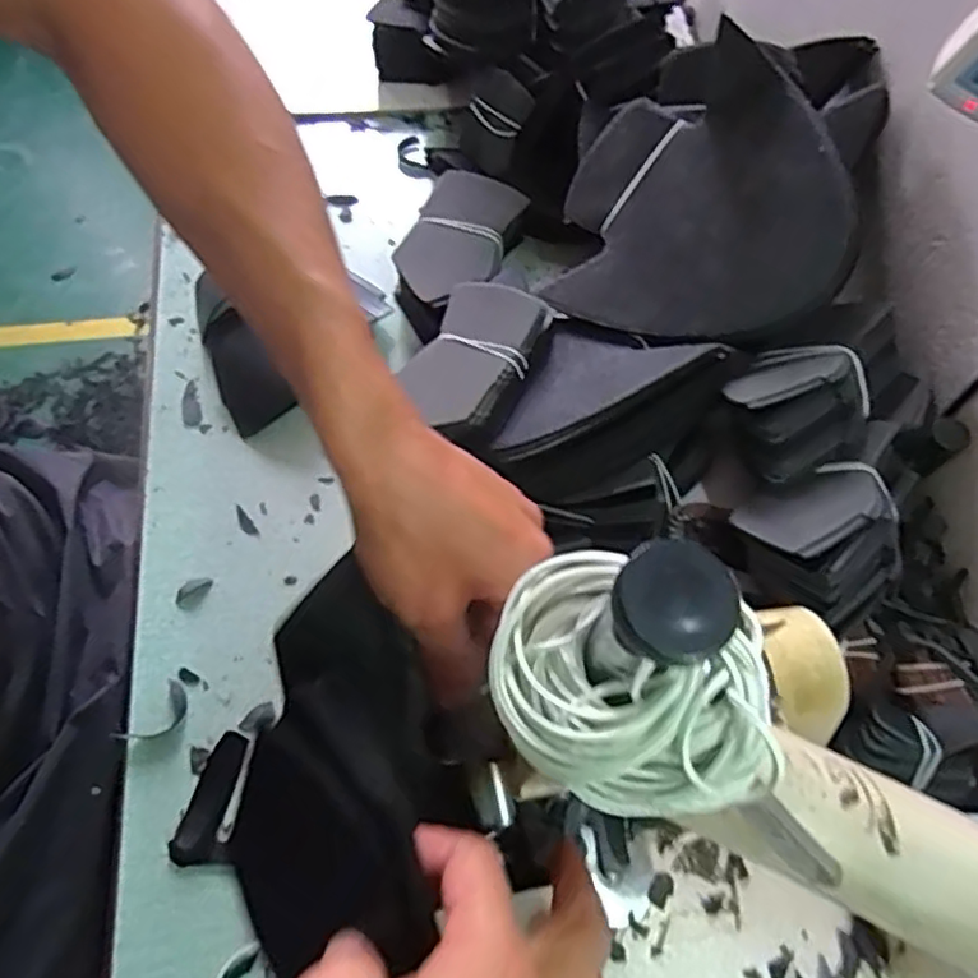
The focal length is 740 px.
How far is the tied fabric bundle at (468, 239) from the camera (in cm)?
62.0
